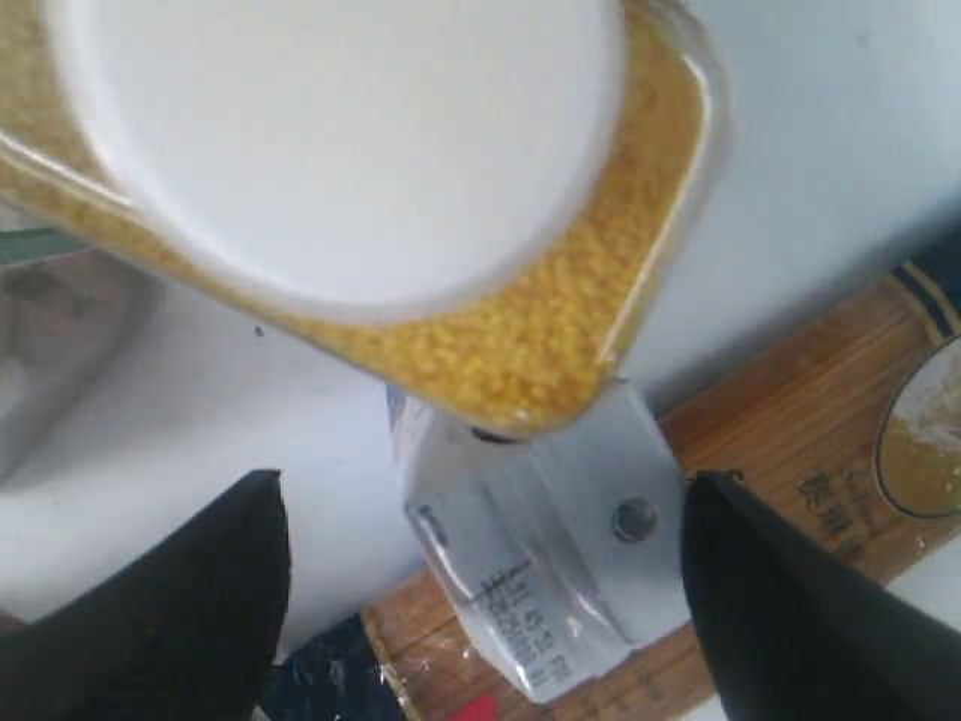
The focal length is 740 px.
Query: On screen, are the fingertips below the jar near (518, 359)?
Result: yes
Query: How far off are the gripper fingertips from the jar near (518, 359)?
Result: roughly 46 millimeters
